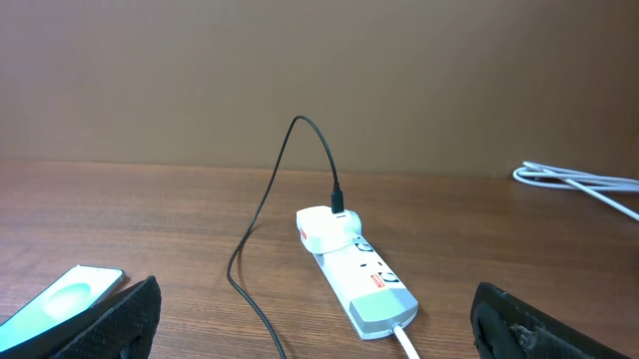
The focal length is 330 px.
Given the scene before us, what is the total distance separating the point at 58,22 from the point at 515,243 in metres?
0.83

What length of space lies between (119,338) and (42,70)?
0.77 meters

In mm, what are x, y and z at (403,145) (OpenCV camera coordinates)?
(167, -64, 617)

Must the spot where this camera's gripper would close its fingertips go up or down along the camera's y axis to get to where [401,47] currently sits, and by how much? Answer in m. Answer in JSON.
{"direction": "up", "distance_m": 0.255}

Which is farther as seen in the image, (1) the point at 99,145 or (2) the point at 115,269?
(1) the point at 99,145

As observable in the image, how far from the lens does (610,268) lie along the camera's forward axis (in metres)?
0.39

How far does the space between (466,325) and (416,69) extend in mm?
412

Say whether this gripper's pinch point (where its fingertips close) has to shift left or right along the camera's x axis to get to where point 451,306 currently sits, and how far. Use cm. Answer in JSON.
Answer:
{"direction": "right", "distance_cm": 14.0}

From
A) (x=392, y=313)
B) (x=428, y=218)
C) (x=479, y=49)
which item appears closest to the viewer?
(x=392, y=313)

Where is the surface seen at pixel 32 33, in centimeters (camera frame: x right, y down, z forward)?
(-52.4, -26.8, 59.4)

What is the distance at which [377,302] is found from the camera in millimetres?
304

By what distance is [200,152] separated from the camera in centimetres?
66.6

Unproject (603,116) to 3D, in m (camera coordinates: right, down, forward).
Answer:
(0.495, -0.108, 0.553)

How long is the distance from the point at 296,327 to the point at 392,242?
0.598 ft

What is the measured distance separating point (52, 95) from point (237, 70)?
0.39m

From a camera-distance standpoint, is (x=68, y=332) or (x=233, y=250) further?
(x=233, y=250)

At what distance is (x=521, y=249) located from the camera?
416 mm

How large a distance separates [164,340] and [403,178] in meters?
0.47

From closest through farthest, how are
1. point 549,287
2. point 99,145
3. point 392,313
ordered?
1. point 392,313
2. point 549,287
3. point 99,145

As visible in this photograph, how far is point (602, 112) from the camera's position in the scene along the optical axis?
1.807 ft

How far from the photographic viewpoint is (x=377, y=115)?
59.7 centimetres

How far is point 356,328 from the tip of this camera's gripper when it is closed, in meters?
0.23

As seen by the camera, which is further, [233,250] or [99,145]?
[99,145]

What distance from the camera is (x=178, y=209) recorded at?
50.9 centimetres

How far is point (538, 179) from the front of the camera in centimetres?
58.9

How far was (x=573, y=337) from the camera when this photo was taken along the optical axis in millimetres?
63

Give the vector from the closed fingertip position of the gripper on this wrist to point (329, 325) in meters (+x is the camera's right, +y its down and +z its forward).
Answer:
(0.013, 0.107, 0.216)
